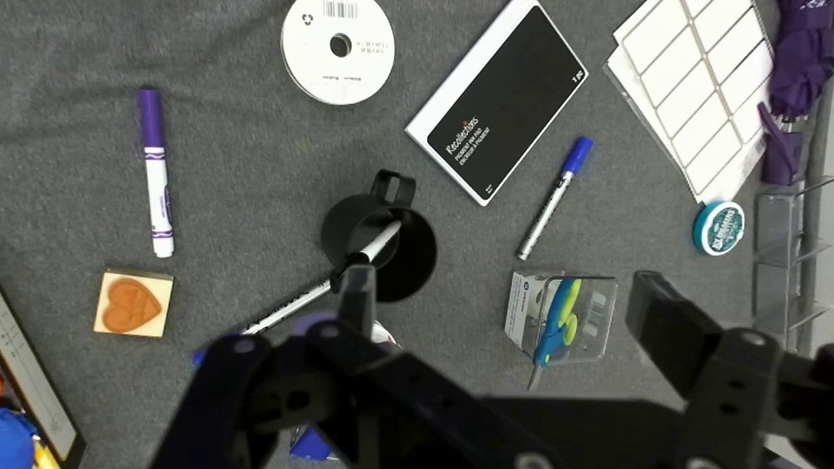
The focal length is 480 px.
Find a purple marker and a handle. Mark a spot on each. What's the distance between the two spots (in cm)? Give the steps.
Purple marker: at (148, 95), depth ≈ 38.2 cm
Handle: at (386, 174), depth ≈ 42.8 cm
Offset in the image plane ≈ 19.5 cm
Depth offset = 42.8 − 38.2 = 4.6 cm
Straight-line distance = √(offset in the image plane² + depth offset²) = √(19.5² + 4.6²) = 20.0 cm
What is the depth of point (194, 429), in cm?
8.3
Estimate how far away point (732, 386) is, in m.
0.091
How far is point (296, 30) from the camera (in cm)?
40.5
